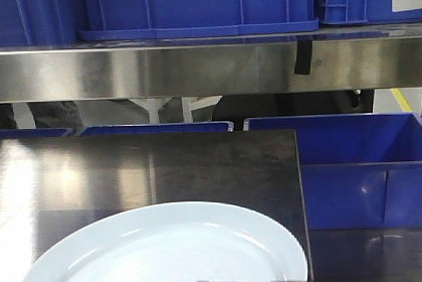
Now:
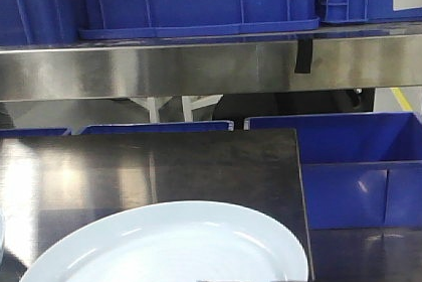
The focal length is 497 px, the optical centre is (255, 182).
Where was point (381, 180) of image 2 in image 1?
[380, 181]
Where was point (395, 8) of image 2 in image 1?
[394, 9]
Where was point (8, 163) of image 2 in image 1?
[8, 164]
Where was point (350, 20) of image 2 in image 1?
[349, 21]
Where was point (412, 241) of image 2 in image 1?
[411, 241]
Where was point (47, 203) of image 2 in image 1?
[47, 204]
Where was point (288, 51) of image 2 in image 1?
[288, 52]
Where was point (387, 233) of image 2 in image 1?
[386, 233]
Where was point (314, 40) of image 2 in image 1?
[314, 42]
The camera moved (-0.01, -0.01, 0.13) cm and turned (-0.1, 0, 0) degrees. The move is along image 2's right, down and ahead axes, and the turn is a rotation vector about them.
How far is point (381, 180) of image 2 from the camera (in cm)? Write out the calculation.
Match in image 1: (380, 181)
Lens distortion: small
With the camera's turn undone = (380, 181) rotated by (0.1, 0, 0) degrees = (380, 180)
Disparity in x = 380 - 381 = -1 px, too small to triangulate
Depth ~ 98.4 cm
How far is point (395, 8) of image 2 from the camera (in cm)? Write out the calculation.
Match in image 1: (394, 9)
Lens distortion: small
With the camera's turn undone = (394, 9) rotated by (0.1, 0, 0) degrees = (394, 8)
Disparity in x = 394 - 395 = -1 px, too small to triangulate
Depth ~ 72.9 cm
